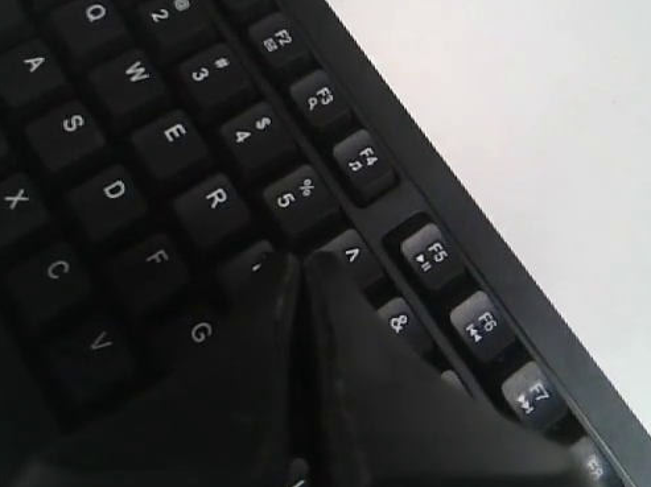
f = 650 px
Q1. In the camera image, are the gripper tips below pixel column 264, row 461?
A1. no

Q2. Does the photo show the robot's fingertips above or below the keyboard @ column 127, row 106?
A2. below

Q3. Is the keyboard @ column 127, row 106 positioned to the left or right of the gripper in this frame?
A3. left

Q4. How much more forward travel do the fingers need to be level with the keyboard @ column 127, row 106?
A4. 53 millimeters

